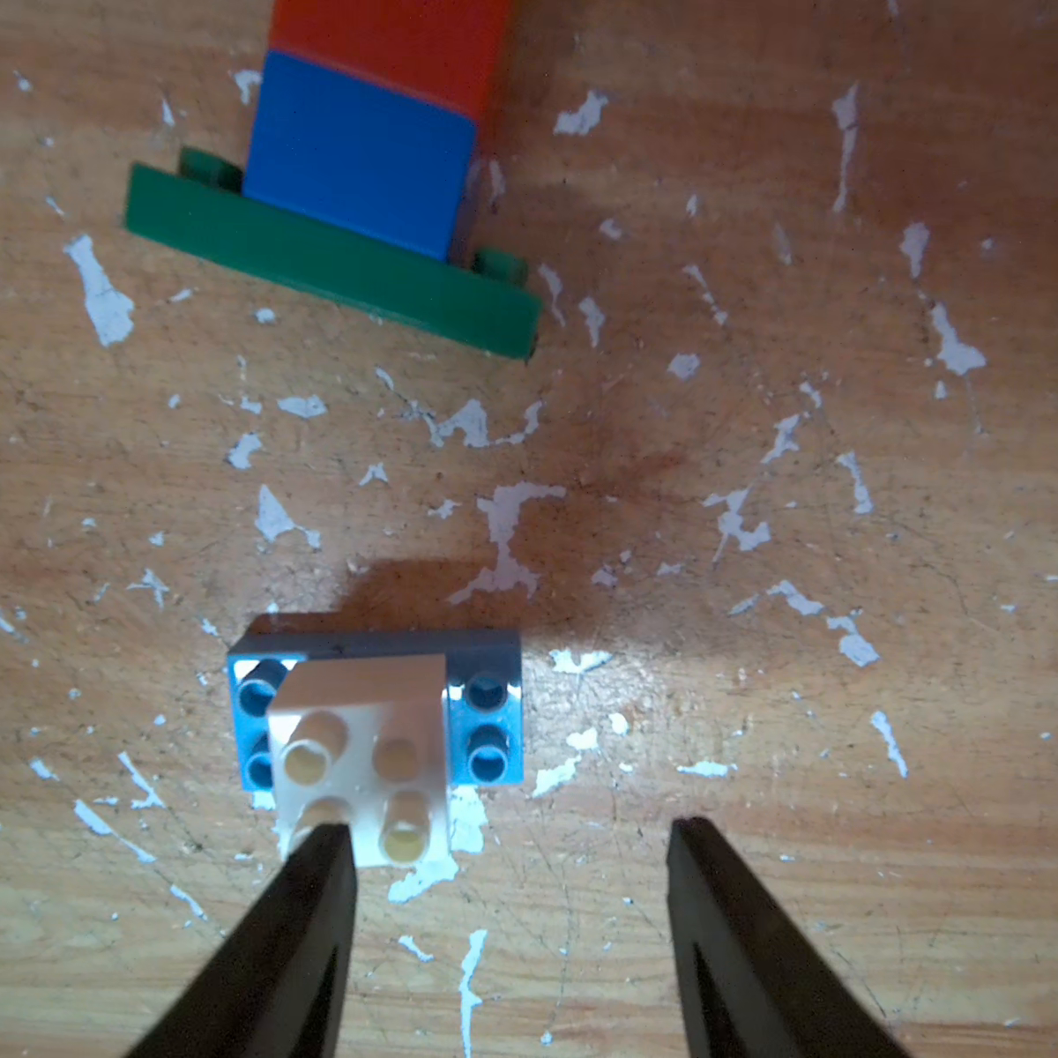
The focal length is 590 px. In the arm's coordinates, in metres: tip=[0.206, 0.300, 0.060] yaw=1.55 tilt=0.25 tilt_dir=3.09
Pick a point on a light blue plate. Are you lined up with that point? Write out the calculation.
Light blue plate: at (490, 725)
Going straight down, the gripper lands at: (513, 731)
Offset right in the picture: about -0.005 m
Offset up in the picture: about 0.002 m
Picture right, in the arm's axes = (cos(yaw), sin(yaw)) = (cos(1.55), sin(1.55)) = (0.021, 1.000)
Picture up, in the arm's axes = (-sin(yaw), cos(yaw)) = (-1.000, 0.021)
Move = offset right * picture right + offset up * picture up = -0.005 * (0.021, 1.000) + 0.002 * (-1.000, 0.021) = (-0.002, -0.005) m
New position = tip + move = (0.206, 0.300) + (-0.002, -0.005) = (0.204, 0.295) m
Length of the move = sqrt((-0.002)^2 + (-0.005)^2) = 0.005 m
Lined up (within 0.02 m)? 0.005 < 0.02, so yes
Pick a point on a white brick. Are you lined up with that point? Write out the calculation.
White brick: at (361, 750)
Going straight down, the gripper lands at: (513, 731)
Offset right in the picture: about -0.027 m
Offset up in the picture: about 0.008 m (measured parallel to the ground, though from here the point appears below the landing spot)
Picture right, in the arm's axes = (cos(yaw), sin(yaw)) = (cos(1.55), sin(1.55)) = (0.021, 1.000)
Picture up, in the arm's axes = (-sin(yaw), cos(yaw)) = (-1.000, 0.021)
Move = offset right * picture right + offset up * picture up = -0.027 * (0.021, 1.000) + 0.008 * (-1.000, 0.021) = (-0.009, -0.027) m
New position = tip + move = (0.206, 0.300) + (-0.009, -0.027) = (0.197, 0.273) m
Length of the move = sqrt((-0.009)^2 + (-0.027)^2) = 0.028 m
Lined up (within 0.02 m)? 0.028 >= 0.02, so no
